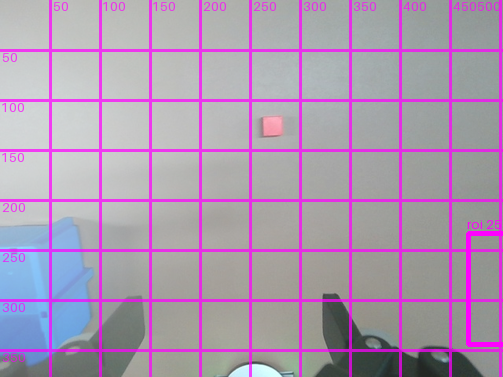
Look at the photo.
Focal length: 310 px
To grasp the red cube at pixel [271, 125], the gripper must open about 3.8 centimetres.
